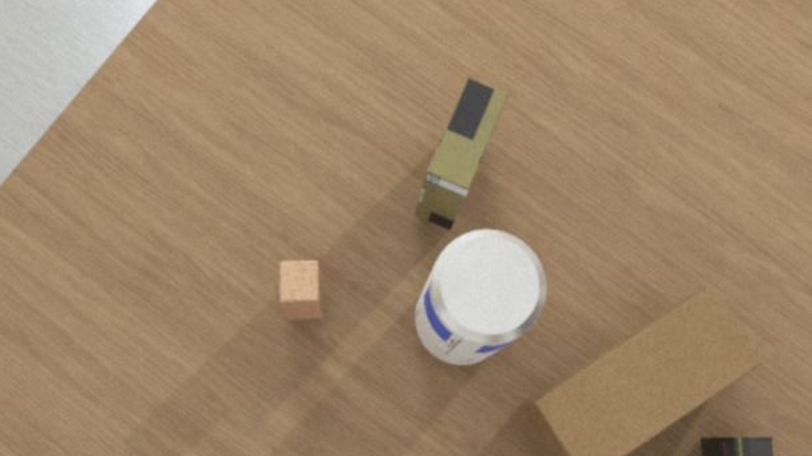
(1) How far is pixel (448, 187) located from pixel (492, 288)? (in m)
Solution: 0.074 m
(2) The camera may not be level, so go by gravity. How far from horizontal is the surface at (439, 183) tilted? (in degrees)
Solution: 89°
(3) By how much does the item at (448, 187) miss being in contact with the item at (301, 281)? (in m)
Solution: 0.067 m
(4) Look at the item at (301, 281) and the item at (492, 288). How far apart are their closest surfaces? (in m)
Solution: 0.053 m
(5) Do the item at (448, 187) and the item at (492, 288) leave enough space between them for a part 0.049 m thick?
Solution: no
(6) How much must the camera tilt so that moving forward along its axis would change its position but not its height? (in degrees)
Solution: 78°
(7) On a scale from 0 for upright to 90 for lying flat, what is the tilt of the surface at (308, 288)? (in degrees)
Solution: 90°
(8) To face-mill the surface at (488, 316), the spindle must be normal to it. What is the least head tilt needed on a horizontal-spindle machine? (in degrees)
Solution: 90°
